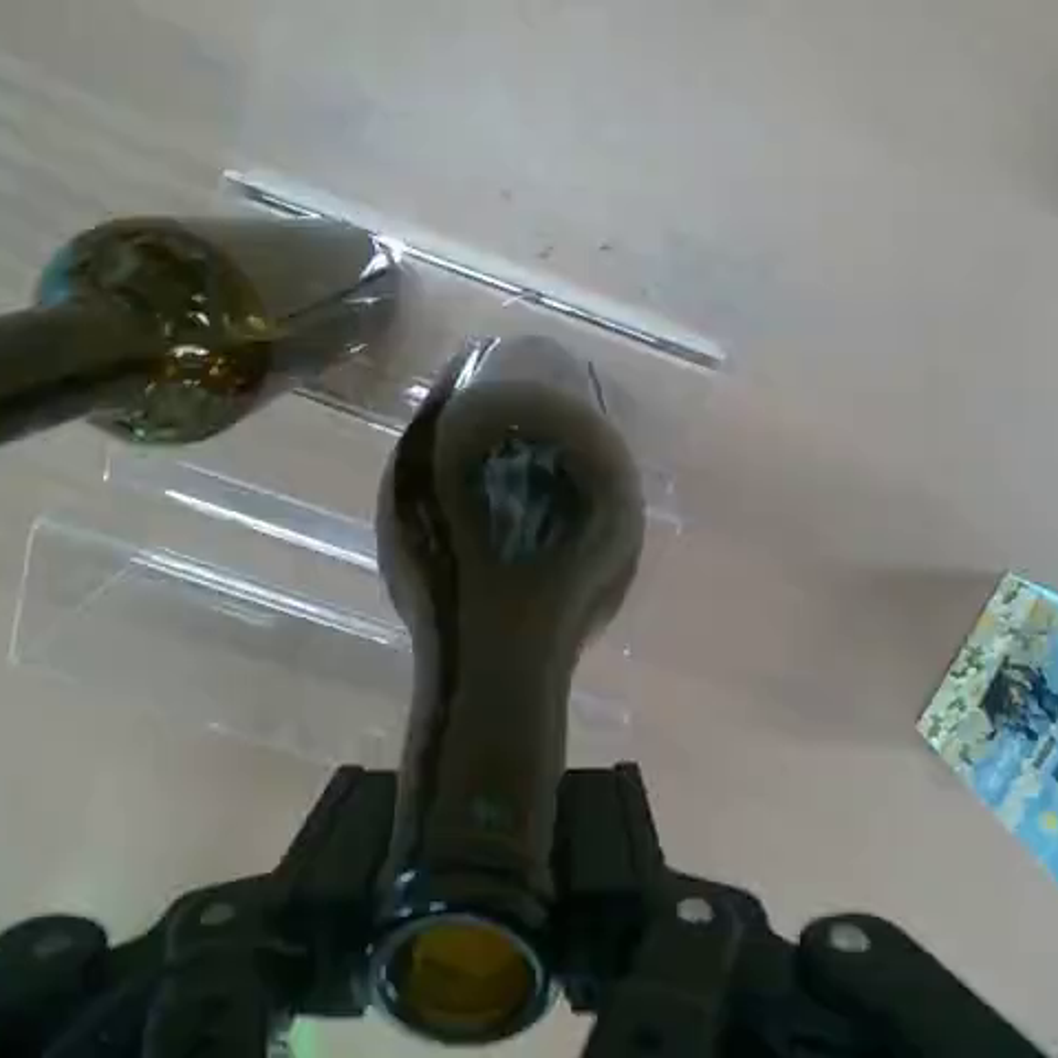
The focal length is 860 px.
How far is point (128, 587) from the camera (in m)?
0.548
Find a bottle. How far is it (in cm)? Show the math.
Position in the image: (166, 325)
Opposite edges: (97, 227), (124, 435)
Apparent size = √((124 - 97)² + (435 - 227)²) = 210 px
Physical size ≈ 6.2 cm
Depth = focal length · physical size / apparent size = 860 · 6.2 / 210 = 25.4 cm
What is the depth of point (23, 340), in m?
0.190
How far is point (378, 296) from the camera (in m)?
0.434
